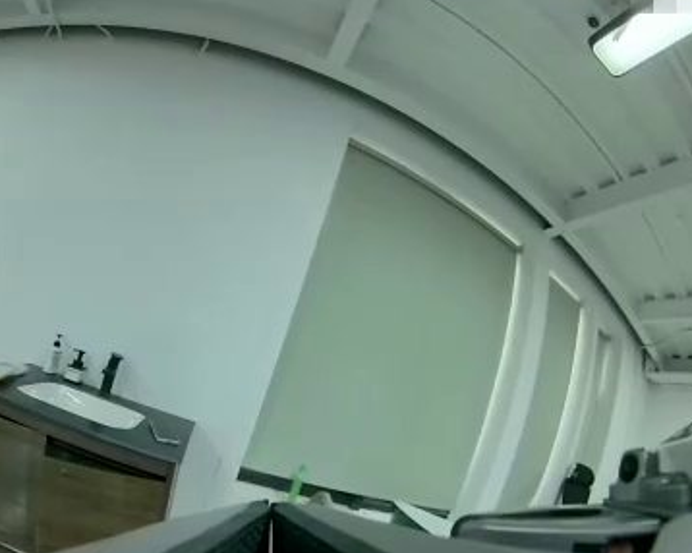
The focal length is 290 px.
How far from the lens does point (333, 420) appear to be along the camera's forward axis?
140.9cm

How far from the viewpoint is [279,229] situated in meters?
1.40

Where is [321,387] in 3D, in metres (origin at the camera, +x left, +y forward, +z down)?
(0.109, 1.425, 0.565)

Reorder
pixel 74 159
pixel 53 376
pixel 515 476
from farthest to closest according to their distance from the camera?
pixel 515 476, pixel 74 159, pixel 53 376

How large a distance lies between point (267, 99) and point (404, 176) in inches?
37.06

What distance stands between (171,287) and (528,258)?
7.968ft

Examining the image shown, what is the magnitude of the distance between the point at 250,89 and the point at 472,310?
1887mm

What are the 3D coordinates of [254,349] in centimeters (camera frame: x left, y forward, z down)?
(39.4, 119.6, 30.8)

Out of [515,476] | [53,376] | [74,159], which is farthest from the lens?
[515,476]

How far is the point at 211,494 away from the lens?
3.075ft

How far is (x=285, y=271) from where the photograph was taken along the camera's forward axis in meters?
1.35

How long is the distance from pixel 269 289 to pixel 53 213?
1.13 meters

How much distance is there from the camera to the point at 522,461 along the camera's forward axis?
1.86m

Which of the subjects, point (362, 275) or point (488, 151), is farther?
point (488, 151)

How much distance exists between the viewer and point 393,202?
6.157 feet

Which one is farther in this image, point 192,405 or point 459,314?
point 459,314

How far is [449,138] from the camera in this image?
1.87m

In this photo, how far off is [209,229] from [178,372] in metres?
0.67

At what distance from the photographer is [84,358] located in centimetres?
87.8

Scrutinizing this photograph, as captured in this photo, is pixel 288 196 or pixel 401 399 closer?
pixel 288 196

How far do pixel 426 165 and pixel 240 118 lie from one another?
1136 millimetres

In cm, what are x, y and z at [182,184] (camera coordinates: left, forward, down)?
(73.7, 126.7, -47.4)

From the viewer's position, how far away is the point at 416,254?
6.084ft
